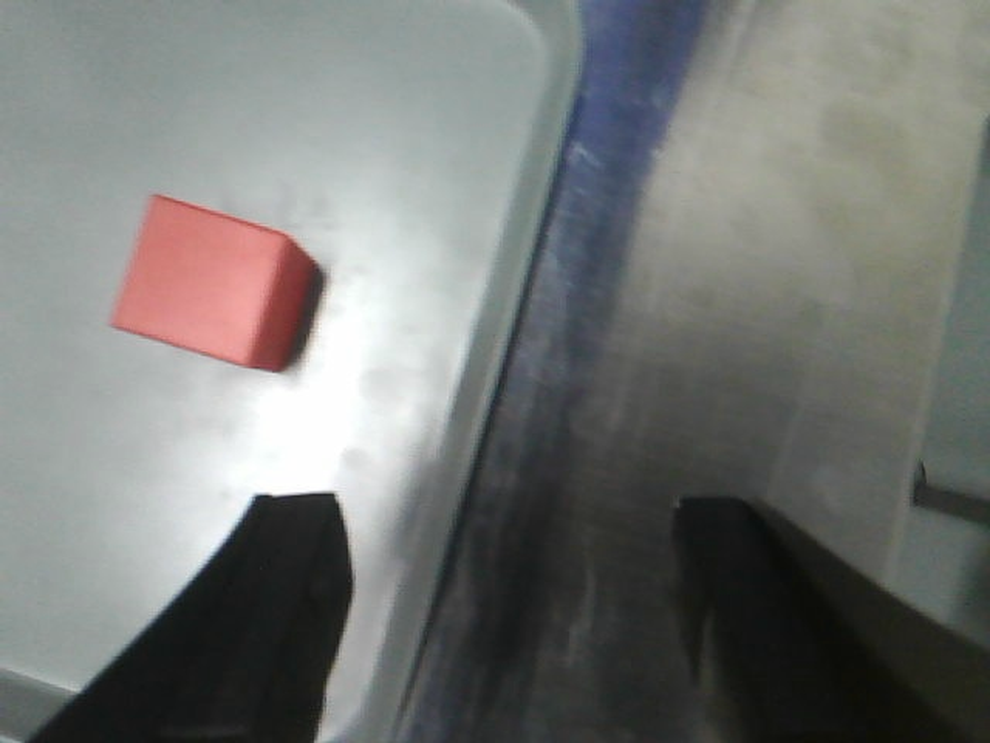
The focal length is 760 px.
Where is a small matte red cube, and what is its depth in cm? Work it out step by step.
Location: (208, 284)
Opposite edges: (202, 353), (242, 220)
Apparent size = sqrt((242 - 202)^2 + (353 - 220)^2) = 139 px
Actual size ≈ 3.5 cm
Depth = focal length * actual size / apparent size = 760 * 3.5 / 139 = 19.1 cm
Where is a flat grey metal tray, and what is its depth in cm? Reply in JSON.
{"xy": [387, 188], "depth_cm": 24.1}
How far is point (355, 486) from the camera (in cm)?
23.1
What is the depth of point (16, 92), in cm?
24.3
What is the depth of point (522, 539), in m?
0.23
